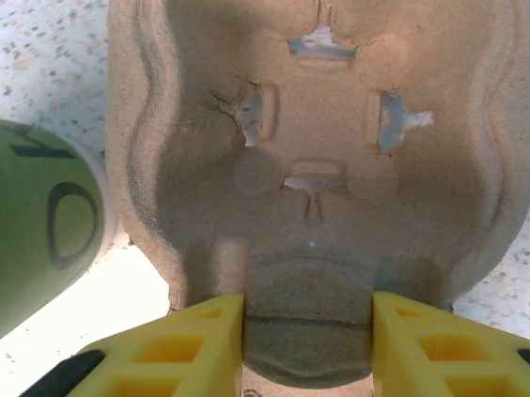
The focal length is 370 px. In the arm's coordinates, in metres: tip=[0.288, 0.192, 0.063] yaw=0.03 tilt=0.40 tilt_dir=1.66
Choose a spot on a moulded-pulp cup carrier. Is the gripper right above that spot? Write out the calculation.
Moulded-pulp cup carrier: pixel (320, 134)
Going straight down, the gripper lands at: (307, 312)
Gap right in the picture ≈ 0.004 m
Gap up in the picture ≈ 0.047 m
Picture right, in the arm's axes = (cos(yaw), sin(yaw)) = (cos(0.03), sin(0.03)) = (1.000, 0.030)
Picture up, in the arm's axes = (-sin(yaw), cos(yaw)) = (-0.030, 1.000)
Move = gap right × picture right + gap up × picture up = 0.004 × (1.000, 0.030) + 0.047 × (-0.030, 1.000) = (0.003, 0.047) m
Target = tip + move = (0.288, 0.192) + (0.003, 0.047) = (0.291, 0.239) m
Length of the move = √(0.003² + 0.047²) = 0.047 m
Lined up (within 0.02 m)? 0.047 ≥ 0.02, so no
